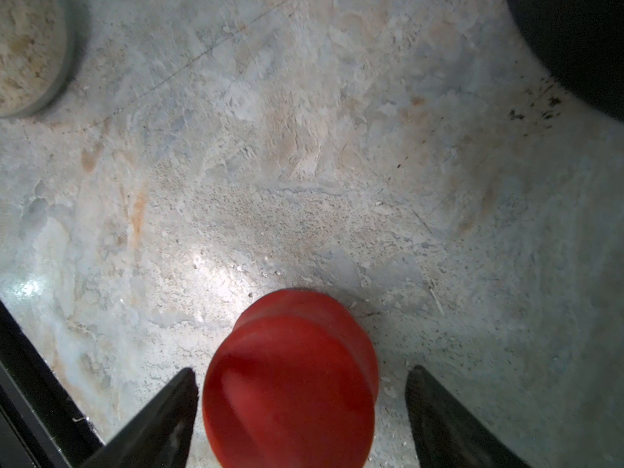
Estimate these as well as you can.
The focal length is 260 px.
**Question:** Give me the range from the camera to the red lid at 291,380. [millimeters] Tell me briefly.
**Answer:** The camera sees the red lid at 291,380 at a depth of 83 millimeters.

**Question:** Give me the range from the camera to the spot at pixel 202,289. [millimeters] Tell me briefly.
**Answer:** The camera sees the spot at pixel 202,289 at a depth of 131 millimeters.

**Question:** Give me the range from the camera to the spot at pixel 240,236. [millimeters] Tell me briefly.
**Answer:** The camera sees the spot at pixel 240,236 at a depth of 129 millimeters.

